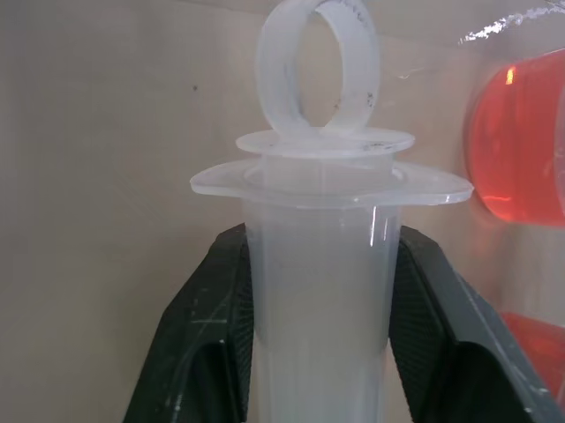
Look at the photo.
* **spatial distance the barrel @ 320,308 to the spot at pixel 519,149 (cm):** 13.9
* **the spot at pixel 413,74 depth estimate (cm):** 15.5
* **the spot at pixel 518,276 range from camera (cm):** 22.2
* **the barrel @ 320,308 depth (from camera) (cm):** 7.8
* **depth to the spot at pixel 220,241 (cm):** 7.9
